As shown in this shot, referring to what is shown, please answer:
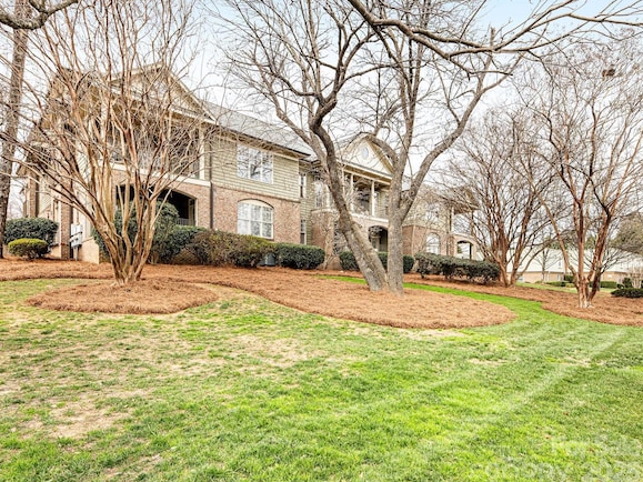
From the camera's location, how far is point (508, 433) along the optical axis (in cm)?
289

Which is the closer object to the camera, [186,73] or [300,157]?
[186,73]

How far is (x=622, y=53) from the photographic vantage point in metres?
9.53

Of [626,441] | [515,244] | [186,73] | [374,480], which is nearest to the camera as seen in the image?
[374,480]

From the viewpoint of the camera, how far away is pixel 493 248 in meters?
17.1

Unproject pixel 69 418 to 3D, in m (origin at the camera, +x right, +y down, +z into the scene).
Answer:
(-1.82, 1.27, 2.64)

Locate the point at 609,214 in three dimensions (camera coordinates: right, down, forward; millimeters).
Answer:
(7804, -717, 10288)

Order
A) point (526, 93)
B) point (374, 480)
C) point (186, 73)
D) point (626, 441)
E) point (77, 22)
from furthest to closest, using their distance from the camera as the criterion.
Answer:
1. point (526, 93)
2. point (186, 73)
3. point (77, 22)
4. point (626, 441)
5. point (374, 480)

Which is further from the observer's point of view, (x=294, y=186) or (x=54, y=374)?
(x=294, y=186)

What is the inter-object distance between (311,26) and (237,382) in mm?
7889

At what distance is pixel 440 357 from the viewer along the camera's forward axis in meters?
4.91

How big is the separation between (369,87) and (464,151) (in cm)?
710

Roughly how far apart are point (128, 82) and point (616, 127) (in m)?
12.4

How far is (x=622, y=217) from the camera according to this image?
13.2 m

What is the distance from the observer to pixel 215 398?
10.2 ft

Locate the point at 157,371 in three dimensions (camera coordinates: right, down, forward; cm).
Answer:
(-165, 131, 369)

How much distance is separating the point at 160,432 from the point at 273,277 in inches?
369

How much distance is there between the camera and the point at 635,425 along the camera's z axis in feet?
10.6

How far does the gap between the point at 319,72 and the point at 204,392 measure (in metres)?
7.87

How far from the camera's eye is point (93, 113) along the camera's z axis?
6.47 m

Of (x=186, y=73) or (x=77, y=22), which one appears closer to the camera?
(x=77, y=22)

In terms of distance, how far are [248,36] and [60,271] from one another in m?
7.32

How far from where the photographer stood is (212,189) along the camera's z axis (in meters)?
15.4
